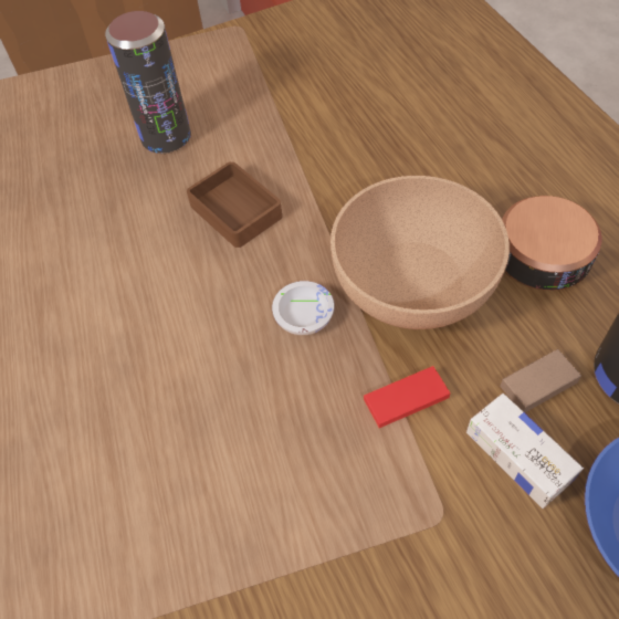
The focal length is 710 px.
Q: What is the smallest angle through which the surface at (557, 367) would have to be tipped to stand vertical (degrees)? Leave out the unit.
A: 90
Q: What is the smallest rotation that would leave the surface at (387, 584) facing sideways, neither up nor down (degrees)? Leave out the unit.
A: 90
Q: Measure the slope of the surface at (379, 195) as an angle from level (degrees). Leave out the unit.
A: 85
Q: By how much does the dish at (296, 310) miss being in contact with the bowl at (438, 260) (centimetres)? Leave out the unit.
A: 1.6
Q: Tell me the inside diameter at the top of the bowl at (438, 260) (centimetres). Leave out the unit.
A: 13.7
